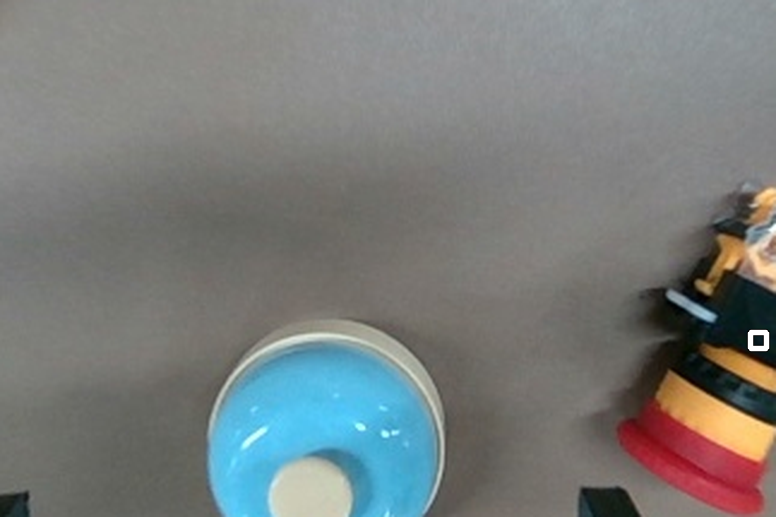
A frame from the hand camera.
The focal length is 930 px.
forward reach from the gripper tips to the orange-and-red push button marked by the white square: 5 centimetres
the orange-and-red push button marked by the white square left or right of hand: right
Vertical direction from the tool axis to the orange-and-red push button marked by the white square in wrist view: up
